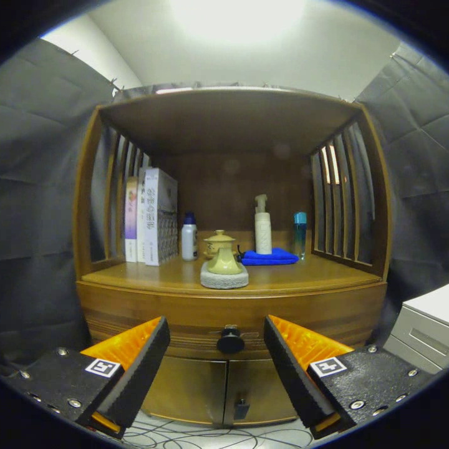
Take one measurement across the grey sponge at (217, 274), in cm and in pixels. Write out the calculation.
Actual span ≈ 7.0 cm
Opposite edges: (200, 274), (247, 276)
Span in pixels = √((247 − 200)² + (276 − 274)²) = 47 px
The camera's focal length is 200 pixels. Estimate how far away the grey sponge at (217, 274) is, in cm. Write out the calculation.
Distance from the camera = focal length × actual span ÷ span in pixels = 200 × 7.0 ÷ 47 = 29.8 cm
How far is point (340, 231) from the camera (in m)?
0.437
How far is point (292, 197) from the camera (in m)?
0.614
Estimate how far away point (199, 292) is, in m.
0.281
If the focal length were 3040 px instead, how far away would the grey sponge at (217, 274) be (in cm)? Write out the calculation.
Distance from the camera = focal length × actual span ÷ span in pixels = 3040 × 7.0 ÷ 47 = 452.8 cm
